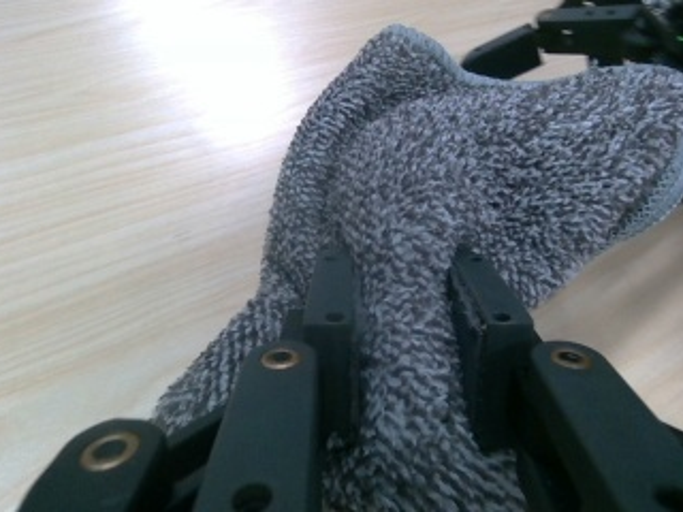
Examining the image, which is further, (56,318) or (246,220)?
(246,220)

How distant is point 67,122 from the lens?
0.244 m

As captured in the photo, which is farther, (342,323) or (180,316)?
(180,316)

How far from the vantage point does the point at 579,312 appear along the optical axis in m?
0.208

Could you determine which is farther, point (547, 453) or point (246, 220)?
point (246, 220)

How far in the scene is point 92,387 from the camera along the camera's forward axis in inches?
6.50

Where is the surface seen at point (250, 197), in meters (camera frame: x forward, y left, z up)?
(0.227, 0.044, 0.029)

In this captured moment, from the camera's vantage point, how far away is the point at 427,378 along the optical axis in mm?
78

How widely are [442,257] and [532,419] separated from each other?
0.118 feet

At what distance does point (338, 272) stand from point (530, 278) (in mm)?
43

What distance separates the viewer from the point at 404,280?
0.091 m

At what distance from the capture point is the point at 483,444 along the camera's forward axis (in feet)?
0.244

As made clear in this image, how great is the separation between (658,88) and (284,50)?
251mm

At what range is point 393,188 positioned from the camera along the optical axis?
0.105 metres

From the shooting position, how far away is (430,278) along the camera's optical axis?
0.091m

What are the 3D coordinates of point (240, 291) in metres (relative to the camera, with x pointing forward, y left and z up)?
(0.195, 0.042, -0.015)

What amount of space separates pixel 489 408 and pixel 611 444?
2.4cm

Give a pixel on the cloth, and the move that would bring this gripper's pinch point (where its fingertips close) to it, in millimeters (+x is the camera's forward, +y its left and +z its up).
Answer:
(498, 182), offset (-10, -22, 24)
